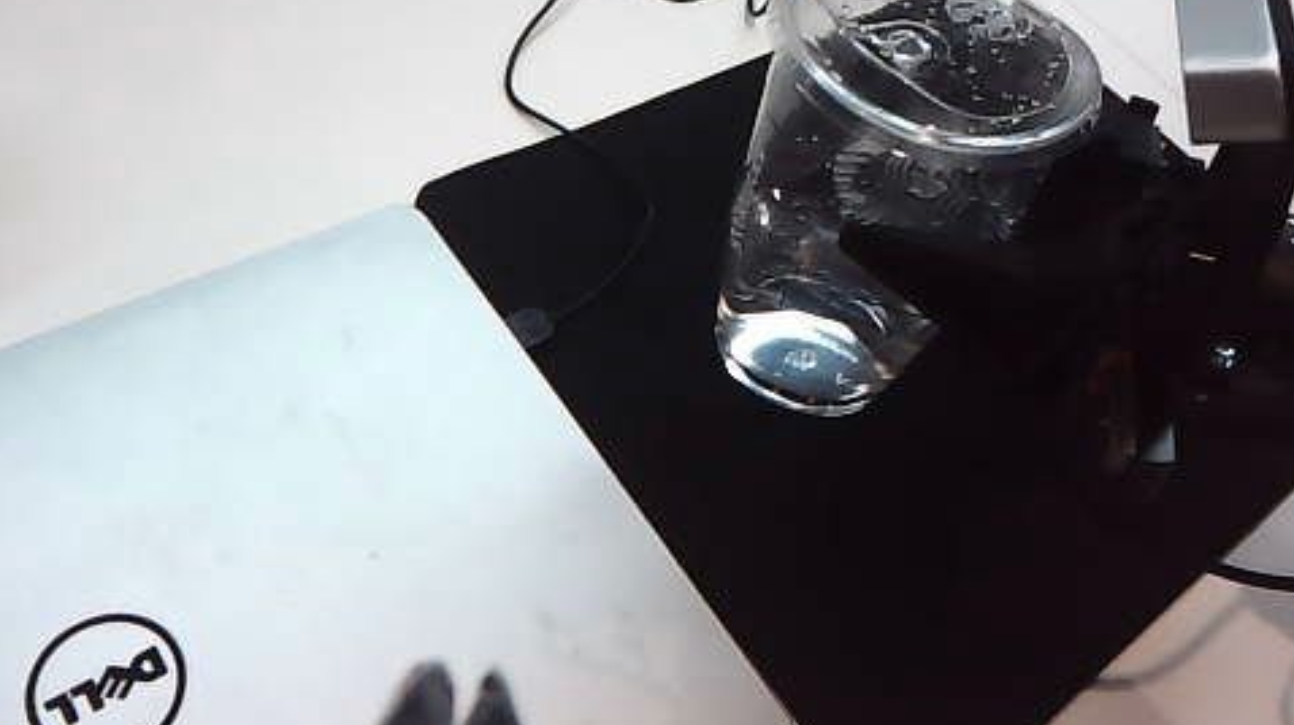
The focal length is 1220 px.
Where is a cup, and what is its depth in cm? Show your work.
Location: (927, 93)
Endpoints: (746, 163), (1019, 217)
Span in the image = sqrt((1019 - 746)**2 + (217 - 163)**2) = 278 px
Real span ~ 8.5 cm
Distance from the camera = focal length * real span / span in the image = 1220 * 8.5 / 278 = 37.3 cm
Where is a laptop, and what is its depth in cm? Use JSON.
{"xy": [90, 599], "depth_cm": 34.8}
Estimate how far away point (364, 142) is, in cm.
50.4
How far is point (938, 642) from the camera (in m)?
0.41
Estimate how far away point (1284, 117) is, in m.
0.32
